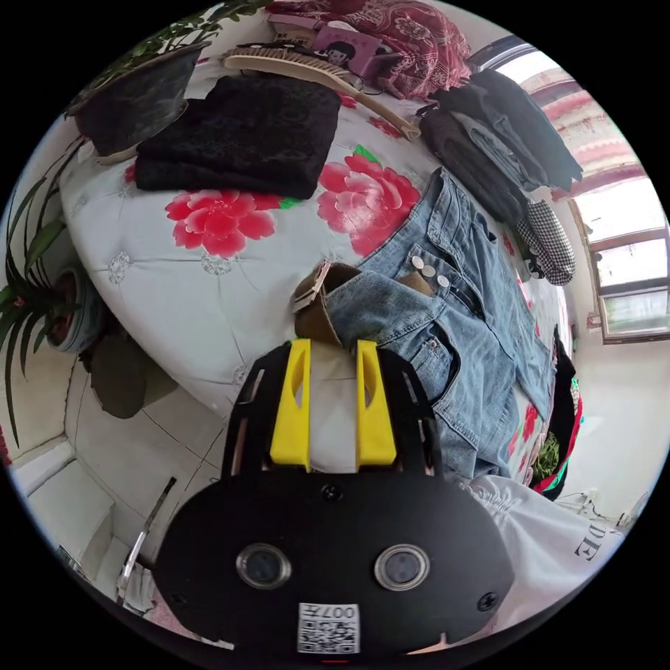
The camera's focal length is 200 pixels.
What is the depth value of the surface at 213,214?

~0.151 meters

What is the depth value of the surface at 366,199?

~0.219 meters

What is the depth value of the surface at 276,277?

~0.173 meters

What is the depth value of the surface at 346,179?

~0.211 meters

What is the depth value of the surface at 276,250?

~0.175 meters

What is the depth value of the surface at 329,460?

~0.183 meters

